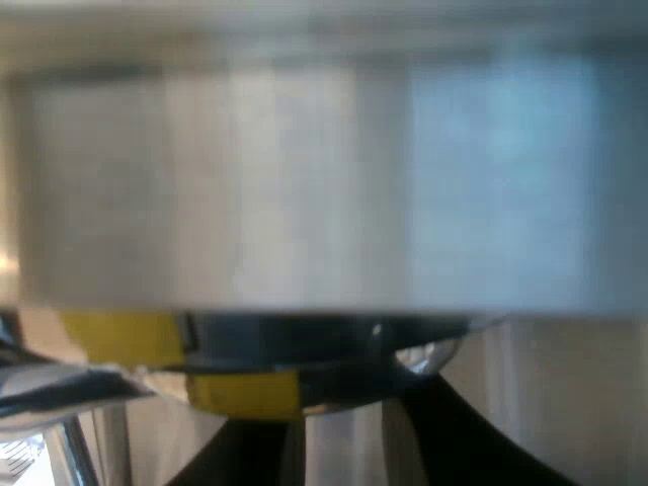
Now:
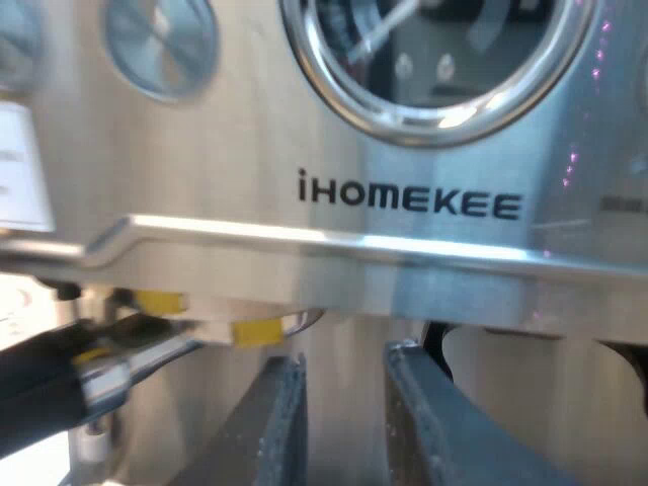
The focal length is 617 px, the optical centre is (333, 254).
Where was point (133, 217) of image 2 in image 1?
out of view
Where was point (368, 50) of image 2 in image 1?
out of view
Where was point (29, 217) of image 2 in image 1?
out of view
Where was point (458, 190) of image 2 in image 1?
out of view
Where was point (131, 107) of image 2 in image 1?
out of view
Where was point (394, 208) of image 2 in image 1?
out of view
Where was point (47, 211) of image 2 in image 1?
out of view
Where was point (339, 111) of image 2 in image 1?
out of view
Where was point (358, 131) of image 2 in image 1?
out of view
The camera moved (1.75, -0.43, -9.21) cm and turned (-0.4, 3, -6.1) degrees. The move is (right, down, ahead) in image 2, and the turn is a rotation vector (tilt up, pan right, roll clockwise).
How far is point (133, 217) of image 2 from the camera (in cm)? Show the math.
In image 1: out of view, so can't triangulate
Estimated depth ≈ 12.2 cm
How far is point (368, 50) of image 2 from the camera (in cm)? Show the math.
In image 1: out of view, so can't triangulate
Estimated depth ≈ 10.3 cm
